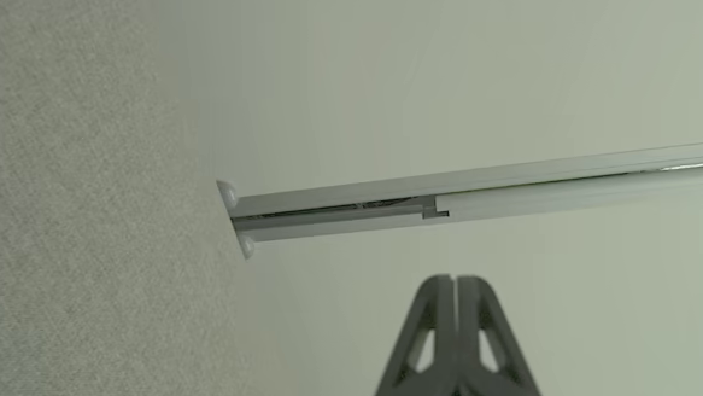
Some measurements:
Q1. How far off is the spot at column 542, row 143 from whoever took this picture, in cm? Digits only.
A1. 72.7

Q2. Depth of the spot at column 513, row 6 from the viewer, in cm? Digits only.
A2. 66.0

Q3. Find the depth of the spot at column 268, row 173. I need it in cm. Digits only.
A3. 78.7

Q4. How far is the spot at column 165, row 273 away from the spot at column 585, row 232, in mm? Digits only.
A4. 608

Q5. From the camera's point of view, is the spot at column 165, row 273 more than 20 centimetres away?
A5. yes

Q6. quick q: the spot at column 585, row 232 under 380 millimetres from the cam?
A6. no

